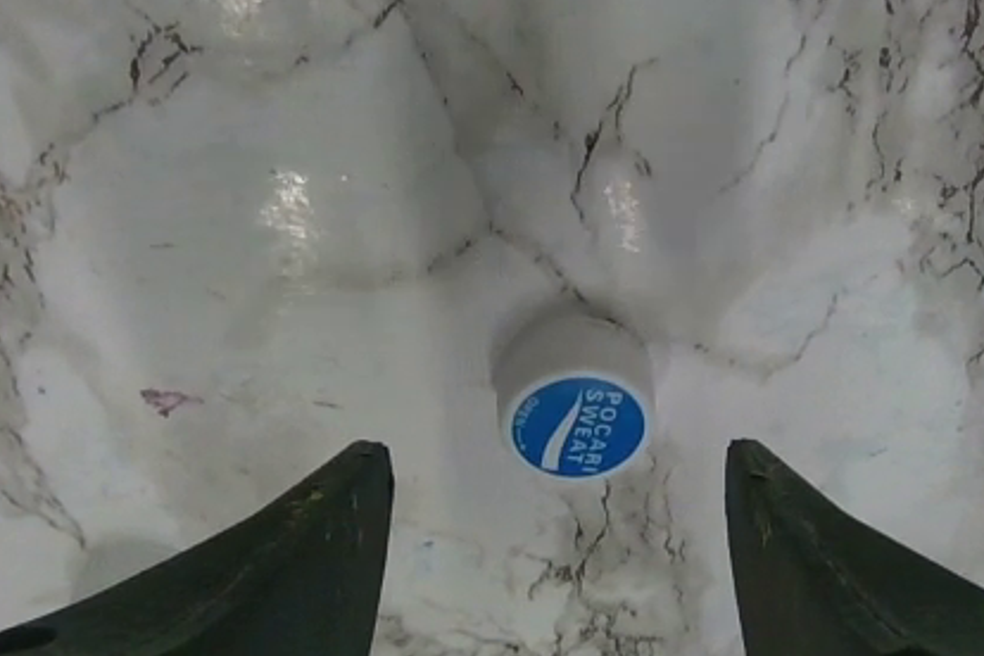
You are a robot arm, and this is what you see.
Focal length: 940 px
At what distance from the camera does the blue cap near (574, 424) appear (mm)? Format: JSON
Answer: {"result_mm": 172}
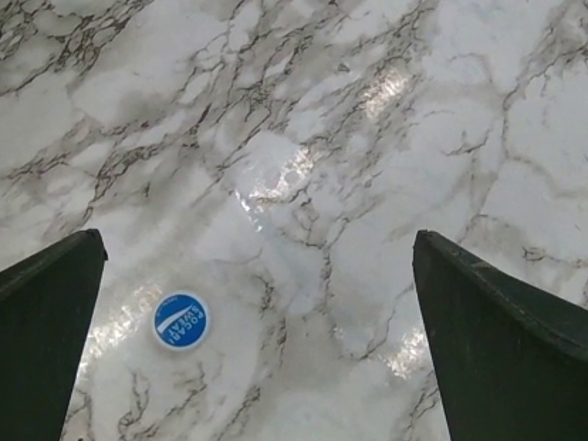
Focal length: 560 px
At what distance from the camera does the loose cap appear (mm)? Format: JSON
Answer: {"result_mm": 266}
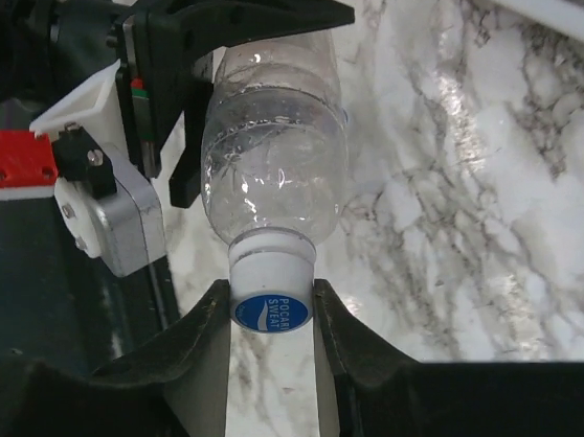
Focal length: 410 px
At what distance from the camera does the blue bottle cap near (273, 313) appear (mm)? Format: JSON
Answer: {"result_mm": 110}
